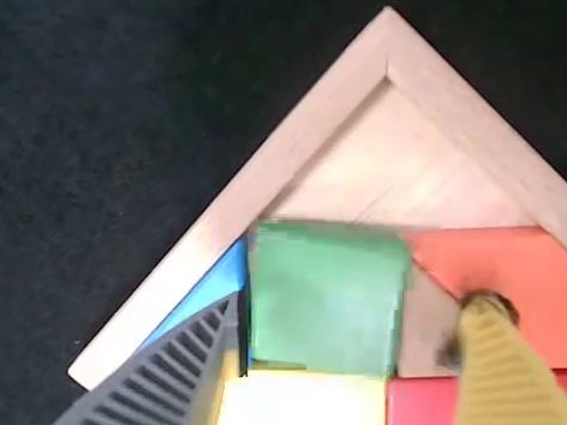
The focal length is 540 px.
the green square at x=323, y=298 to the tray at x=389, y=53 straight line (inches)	2.2
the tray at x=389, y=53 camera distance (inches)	4.4
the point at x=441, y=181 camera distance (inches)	4.9
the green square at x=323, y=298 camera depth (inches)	5.0
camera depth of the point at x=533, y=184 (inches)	4.7
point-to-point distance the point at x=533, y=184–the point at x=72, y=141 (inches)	4.0
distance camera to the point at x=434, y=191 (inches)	4.9
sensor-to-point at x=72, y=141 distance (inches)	4.9
